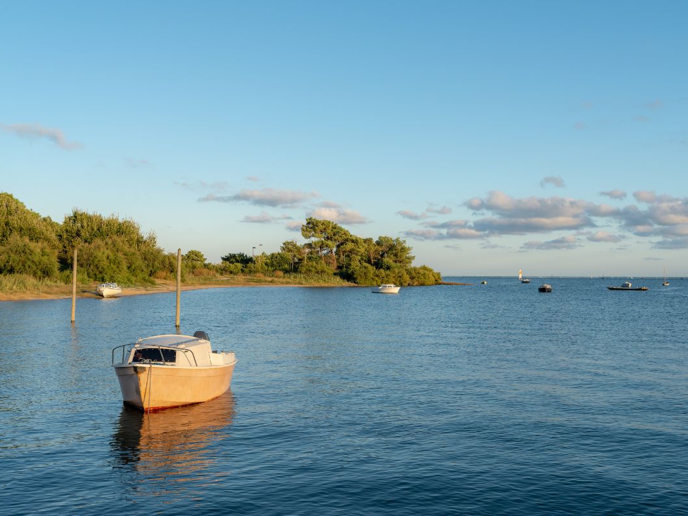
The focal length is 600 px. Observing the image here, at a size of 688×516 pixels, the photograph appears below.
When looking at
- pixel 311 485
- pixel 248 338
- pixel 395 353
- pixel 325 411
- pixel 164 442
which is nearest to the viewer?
pixel 311 485

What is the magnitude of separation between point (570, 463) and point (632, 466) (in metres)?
1.87

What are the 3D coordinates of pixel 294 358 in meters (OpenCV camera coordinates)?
(-3.45, 7.03, 41.59)

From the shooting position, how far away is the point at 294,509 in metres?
15.2

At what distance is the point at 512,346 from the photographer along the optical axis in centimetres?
5033

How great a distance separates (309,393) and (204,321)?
4331 cm

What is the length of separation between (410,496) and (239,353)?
29120 millimetres

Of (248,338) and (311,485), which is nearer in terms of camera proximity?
(311,485)

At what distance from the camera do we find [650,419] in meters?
24.6

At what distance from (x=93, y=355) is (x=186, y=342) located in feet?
57.2

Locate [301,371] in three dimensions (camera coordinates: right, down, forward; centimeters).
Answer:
(-257, 688, 3607)

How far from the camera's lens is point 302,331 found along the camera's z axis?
199 feet

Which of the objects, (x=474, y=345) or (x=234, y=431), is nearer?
(x=234, y=431)

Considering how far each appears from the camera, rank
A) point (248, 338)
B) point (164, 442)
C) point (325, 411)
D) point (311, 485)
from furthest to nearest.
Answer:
point (248, 338) > point (325, 411) > point (164, 442) > point (311, 485)

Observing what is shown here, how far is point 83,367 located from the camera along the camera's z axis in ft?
118

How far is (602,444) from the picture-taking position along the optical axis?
2108cm

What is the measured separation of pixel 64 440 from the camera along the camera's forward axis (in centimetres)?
2076

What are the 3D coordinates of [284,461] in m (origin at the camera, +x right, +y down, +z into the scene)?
(-1.90, 6.46, 18.96)

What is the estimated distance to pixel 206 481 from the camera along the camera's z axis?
17146 millimetres

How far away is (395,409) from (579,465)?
9.02 meters

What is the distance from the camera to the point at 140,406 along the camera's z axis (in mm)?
24600

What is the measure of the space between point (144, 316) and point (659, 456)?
6455 centimetres

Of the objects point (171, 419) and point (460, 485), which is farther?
point (171, 419)
